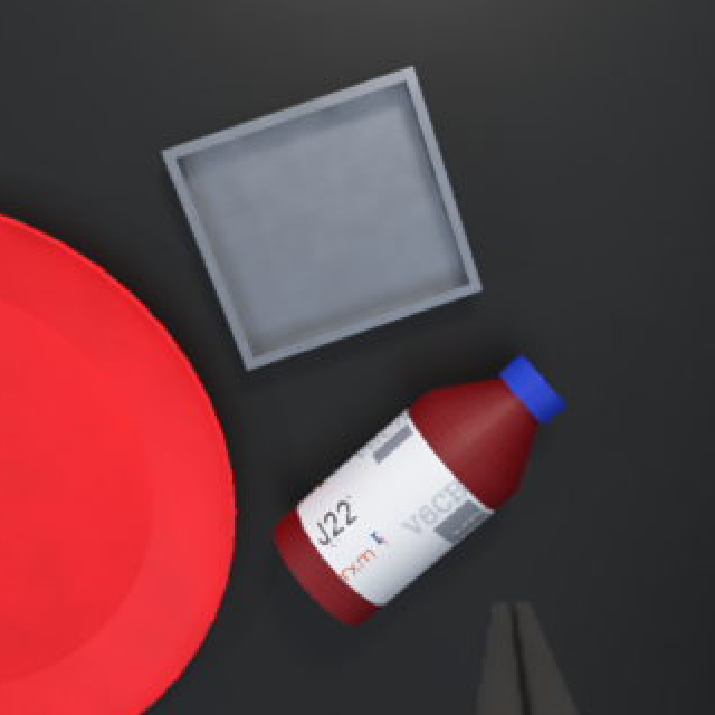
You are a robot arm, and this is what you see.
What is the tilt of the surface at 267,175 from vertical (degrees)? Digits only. 90
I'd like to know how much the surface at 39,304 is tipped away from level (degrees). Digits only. 21
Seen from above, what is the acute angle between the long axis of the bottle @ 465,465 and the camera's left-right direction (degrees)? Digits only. 42
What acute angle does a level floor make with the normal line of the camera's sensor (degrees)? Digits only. 77
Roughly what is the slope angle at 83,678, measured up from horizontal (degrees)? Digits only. 22
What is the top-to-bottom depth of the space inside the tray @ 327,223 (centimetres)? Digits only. 1.7
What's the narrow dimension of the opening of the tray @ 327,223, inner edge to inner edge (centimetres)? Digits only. 8.7
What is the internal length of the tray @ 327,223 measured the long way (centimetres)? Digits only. 9.8
